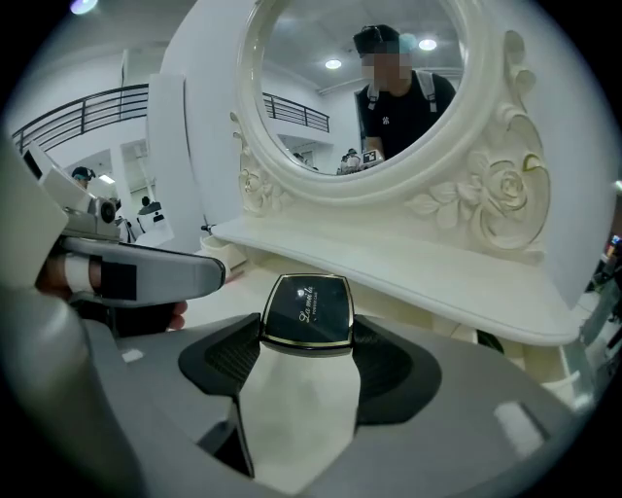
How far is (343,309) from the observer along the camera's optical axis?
8.9 cm

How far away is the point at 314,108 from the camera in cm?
365.7

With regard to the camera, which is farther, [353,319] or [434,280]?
[434,280]

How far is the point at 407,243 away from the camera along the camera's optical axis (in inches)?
7.80

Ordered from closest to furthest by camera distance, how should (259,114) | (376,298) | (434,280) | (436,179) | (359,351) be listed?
(359,351) < (434,280) < (436,179) < (376,298) < (259,114)

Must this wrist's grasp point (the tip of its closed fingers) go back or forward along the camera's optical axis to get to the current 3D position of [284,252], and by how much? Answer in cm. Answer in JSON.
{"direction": "forward", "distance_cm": 11.7}

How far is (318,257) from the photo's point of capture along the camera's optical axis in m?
0.191

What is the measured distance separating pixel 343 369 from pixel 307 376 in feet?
0.140

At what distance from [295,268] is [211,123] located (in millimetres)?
744

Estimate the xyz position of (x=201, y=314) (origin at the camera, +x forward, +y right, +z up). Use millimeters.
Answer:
(224, -199, -129)

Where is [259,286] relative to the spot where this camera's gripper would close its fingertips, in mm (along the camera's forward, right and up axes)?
(180, -92, -31)

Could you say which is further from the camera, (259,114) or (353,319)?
(259,114)

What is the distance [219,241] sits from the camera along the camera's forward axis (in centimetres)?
40.9

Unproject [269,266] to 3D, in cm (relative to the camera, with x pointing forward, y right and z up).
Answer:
(34.9, -9.4, -5.0)

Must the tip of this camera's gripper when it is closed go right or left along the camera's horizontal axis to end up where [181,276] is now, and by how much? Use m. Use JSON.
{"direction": "left", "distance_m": 0.066}

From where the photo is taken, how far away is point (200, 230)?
936 millimetres

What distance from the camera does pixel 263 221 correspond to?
0.400 metres

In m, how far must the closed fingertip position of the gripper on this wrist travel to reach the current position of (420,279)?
0.125

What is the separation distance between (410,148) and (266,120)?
0.350 m

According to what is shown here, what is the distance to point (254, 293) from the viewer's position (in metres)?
0.270

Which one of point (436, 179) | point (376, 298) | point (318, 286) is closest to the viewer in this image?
point (318, 286)

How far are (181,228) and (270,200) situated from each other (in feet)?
2.947

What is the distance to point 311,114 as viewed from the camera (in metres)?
3.767

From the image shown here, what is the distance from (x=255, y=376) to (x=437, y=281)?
23.3 cm

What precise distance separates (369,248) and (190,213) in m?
1.146

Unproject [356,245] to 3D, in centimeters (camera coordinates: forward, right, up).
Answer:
(20.9, 7.0, 0.0)

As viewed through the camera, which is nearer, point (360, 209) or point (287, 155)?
point (360, 209)
